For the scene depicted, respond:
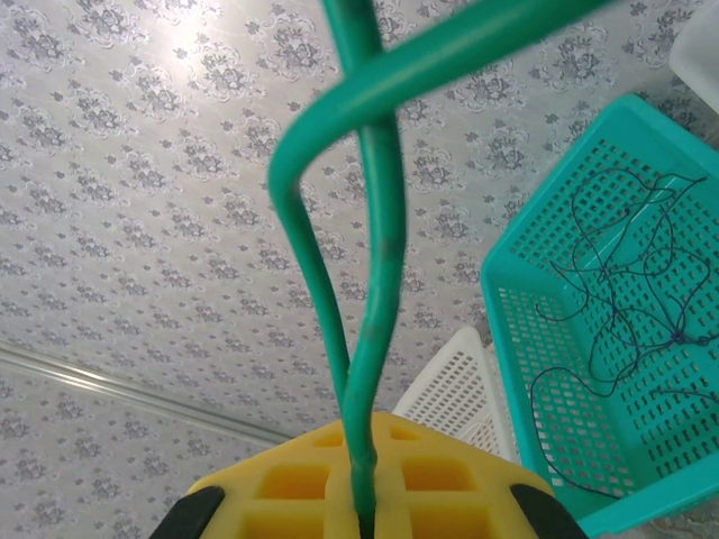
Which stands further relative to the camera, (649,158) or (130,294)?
(130,294)

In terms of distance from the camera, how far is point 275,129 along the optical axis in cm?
51.3

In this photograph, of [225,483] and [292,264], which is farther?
[292,264]

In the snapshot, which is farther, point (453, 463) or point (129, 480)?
point (129, 480)

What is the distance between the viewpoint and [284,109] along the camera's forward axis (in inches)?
19.53

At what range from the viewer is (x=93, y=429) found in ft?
2.788

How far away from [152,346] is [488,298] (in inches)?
24.79

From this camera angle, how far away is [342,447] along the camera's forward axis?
76mm

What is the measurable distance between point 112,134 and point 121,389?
584mm

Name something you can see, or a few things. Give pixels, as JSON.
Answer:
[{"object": "white mesh basket", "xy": [449, 395]}, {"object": "teal plastic mesh basket", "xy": [495, 309]}]

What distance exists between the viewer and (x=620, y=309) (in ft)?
1.530

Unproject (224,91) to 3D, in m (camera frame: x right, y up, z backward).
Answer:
(-0.153, 0.200, -0.488)

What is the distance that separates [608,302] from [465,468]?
492 mm

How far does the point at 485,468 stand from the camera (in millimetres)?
67

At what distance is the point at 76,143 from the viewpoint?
55.0 cm

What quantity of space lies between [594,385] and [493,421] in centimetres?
11.7

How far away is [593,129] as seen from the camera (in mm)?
461

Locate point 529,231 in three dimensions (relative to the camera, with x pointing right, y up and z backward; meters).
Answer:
(0.208, 0.047, -0.540)
